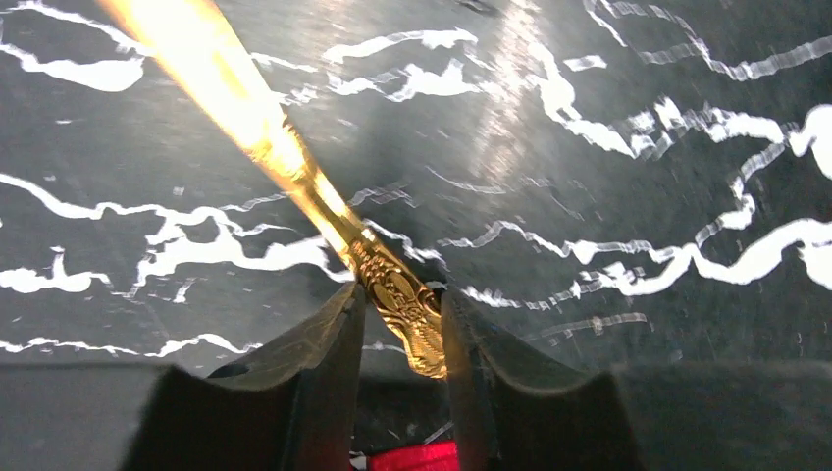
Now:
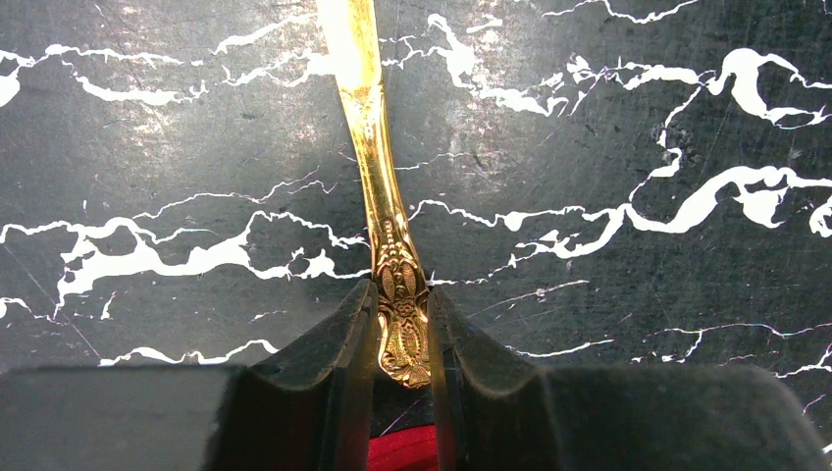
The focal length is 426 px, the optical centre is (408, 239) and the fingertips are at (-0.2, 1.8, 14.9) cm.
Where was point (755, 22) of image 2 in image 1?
out of view
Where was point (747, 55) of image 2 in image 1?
[829, 113]
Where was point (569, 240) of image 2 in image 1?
[633, 275]
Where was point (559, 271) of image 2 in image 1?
[620, 307]
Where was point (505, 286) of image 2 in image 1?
[567, 315]
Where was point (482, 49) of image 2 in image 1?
[580, 84]
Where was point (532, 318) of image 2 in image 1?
[586, 348]
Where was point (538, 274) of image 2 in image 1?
[599, 307]
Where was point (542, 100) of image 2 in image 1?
[629, 140]
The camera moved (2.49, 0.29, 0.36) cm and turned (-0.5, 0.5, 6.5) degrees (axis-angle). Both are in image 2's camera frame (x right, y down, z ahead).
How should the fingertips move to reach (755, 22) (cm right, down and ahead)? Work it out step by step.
Match in image 1: out of view, so can't triangulate
Depth: about 13.8 cm
Right of the camera: about 11.5 cm
Down from the camera: about -7.2 cm
From the fingertips = (right, down, depth) - fingertips = (11.5, -7.2, 13.8) - (-0.2, 1.8, 14.9) = (11.7, -9.0, -1.1) cm
Between the fingers? no
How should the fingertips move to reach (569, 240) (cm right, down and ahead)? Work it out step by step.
Match in image 1: (633, 275)
Lens distortion: small
With the camera's turn undone = (633, 275) rotated by (0.5, -0.5, -6.5) degrees = (631, 246)
Shift in x = 631 - 569 = 62 px
Pixels from centre = 631 - 408 = 223 px
Depth = (focal length * move right - pixels from centre * move ahead) / shift = (426 * 2.49 - 223 * 0.36) / 62 = (1060.74 - 80.28) / 62 = 980.46 / 62 = 15.8 cm
Right of the camera = (x - centre x) * depth / focal length = (569 - 408) * 15.8 / 426 = 6.0 cm
Down from the camera = (y - centre y) * depth / focal length = (240 - 239) * 15.8 / 426 = 0.0 cm
From the fingertips = (right, down, depth) - fingertips = (6.0, 0.0, 15.8) - (-0.2, 1.8, 14.9) = (6.2, -1.8, 0.9) cm
Between the fingers? no
